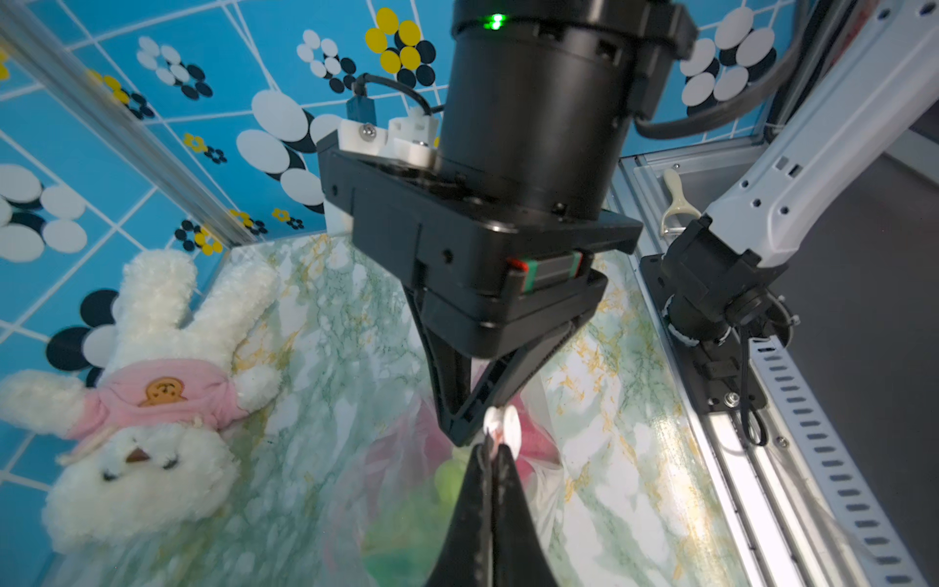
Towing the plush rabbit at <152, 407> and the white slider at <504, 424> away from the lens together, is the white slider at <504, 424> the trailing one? yes
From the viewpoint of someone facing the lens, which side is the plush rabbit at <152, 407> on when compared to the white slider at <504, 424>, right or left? right
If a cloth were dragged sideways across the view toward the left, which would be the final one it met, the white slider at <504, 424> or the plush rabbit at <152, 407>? the plush rabbit
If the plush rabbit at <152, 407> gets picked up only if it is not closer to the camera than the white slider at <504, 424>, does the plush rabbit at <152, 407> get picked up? yes
